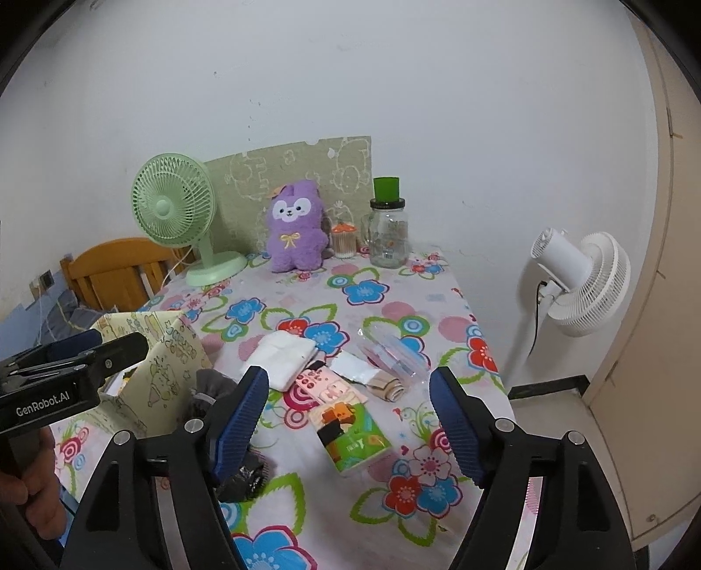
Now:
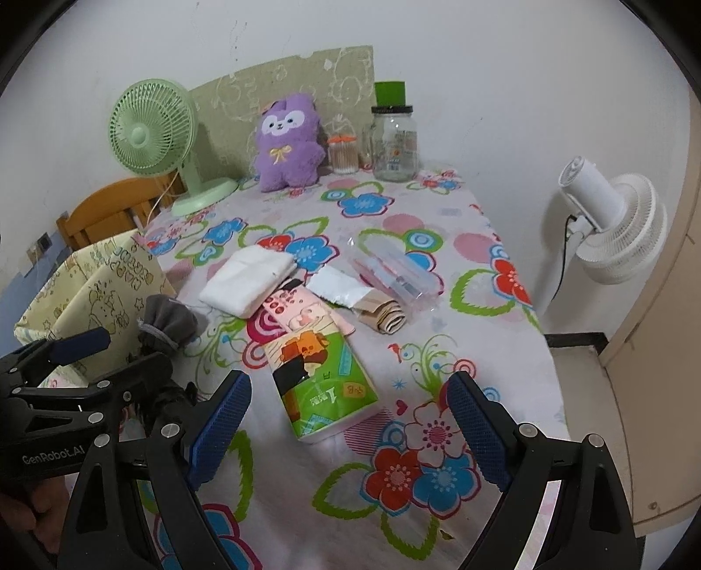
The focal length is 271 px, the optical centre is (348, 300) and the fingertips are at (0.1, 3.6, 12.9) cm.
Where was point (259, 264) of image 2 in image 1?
[289, 348]
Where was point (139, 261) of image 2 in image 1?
[186, 339]
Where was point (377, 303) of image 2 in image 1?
[385, 381]
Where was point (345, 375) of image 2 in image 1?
[369, 430]
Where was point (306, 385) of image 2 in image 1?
[343, 438]
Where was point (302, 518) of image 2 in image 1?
[344, 527]
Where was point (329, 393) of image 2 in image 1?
[359, 442]
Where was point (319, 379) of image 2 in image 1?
[351, 434]
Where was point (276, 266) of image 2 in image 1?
[303, 351]
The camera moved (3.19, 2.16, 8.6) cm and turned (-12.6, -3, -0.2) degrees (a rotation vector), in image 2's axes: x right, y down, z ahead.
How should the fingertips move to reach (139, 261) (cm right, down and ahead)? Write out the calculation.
In image 1: (186, 339)
Lens distortion: too large to triangulate
Estimated depth ≈ 21.4 cm
Right of the camera ≈ -21.3 cm
Down from the camera ≈ -4.0 cm
Offset = (right, down, depth) - fingertips = (-21.3, -4.0, 21.4) - (0.1, 3.6, 12.9) = (-21.4, -7.6, 8.5) cm
Would closing now pinch that exact spot? no
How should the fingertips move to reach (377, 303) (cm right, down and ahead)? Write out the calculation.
In image 1: (385, 381)
Lens distortion: too large to triangulate
Estimated depth ≈ 20.1 cm
Right of the camera = (x - centre x) · depth / focal length = (377 - 348) · 20.1 / 271 = 2.2 cm
Down from the camera = (y - centre y) · depth / focal length = (303 - 300) · 20.1 / 271 = 0.2 cm
Offset = (right, down, depth) - fingertips = (2.2, 0.2, 20.1) - (0.1, 3.6, 12.9) = (2.1, -3.4, 7.2) cm
Would closing now pinch that exact spot? no
